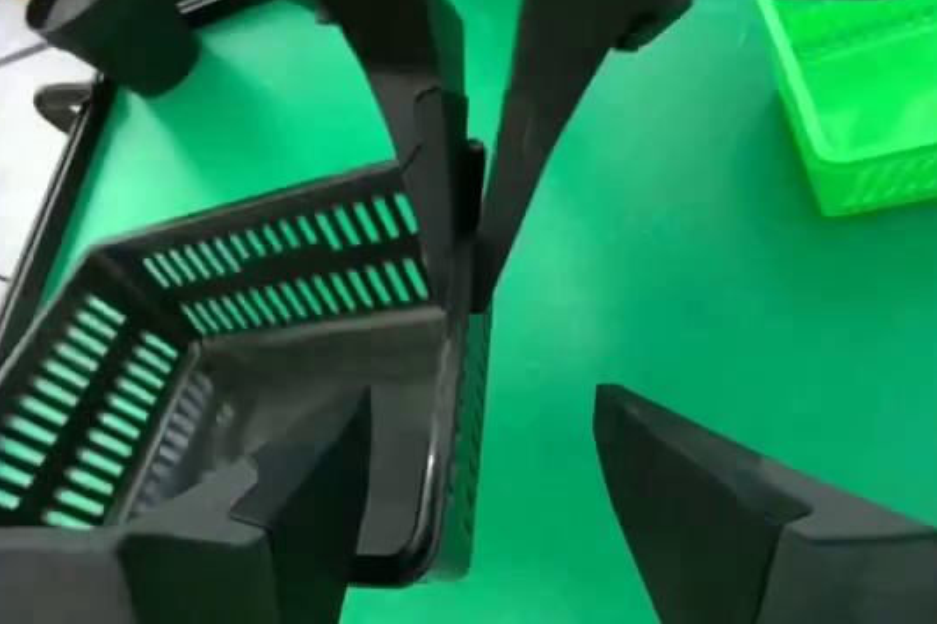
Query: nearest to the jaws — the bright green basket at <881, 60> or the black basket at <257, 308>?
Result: Comparing distances from the fingertips to the bright green basket at <881, 60> and to the black basket at <257, 308>, the shorter one belongs to the black basket.
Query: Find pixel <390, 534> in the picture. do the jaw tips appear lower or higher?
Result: In the picture, the jaw tips appear higher than pixel <390, 534>.
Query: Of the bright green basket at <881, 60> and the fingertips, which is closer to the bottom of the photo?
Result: The fingertips are closer to the bottom edge than the bright green basket at <881, 60>.
